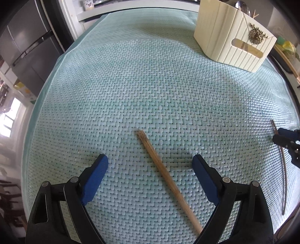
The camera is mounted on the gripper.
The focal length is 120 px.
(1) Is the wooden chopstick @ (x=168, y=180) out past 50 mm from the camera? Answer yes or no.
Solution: Yes.
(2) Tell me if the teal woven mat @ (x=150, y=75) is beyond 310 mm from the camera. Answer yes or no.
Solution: No.
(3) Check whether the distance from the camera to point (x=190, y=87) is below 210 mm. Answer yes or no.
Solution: Yes.
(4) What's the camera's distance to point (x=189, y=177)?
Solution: 108 mm.
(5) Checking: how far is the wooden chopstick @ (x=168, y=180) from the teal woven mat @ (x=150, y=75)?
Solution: 141 mm.
